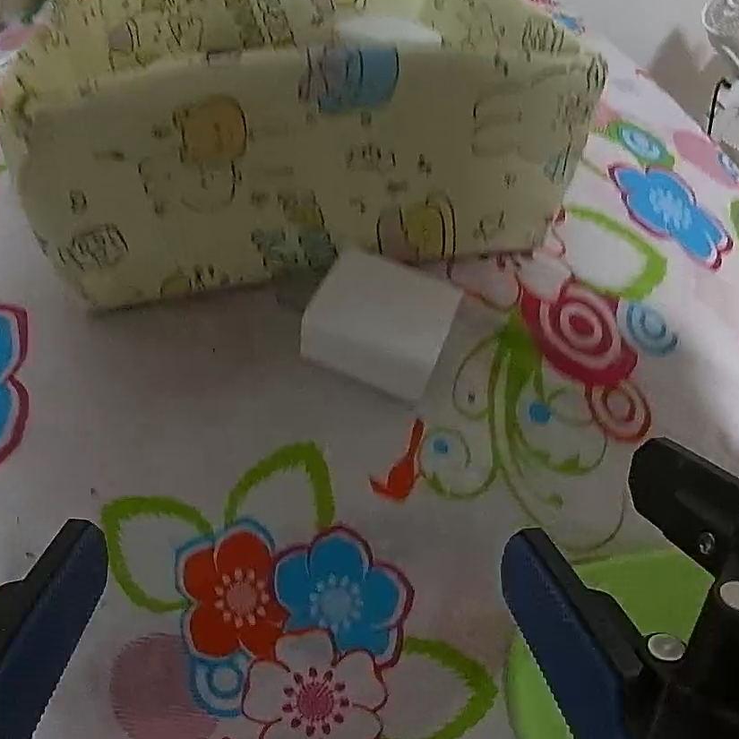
The true width of the white block is 4.6 cm.
The pale yellow cartoon-print box has a depth from the camera of 15.0 cm.
Between the white block and the lid, the one more in the foreground is the lid.
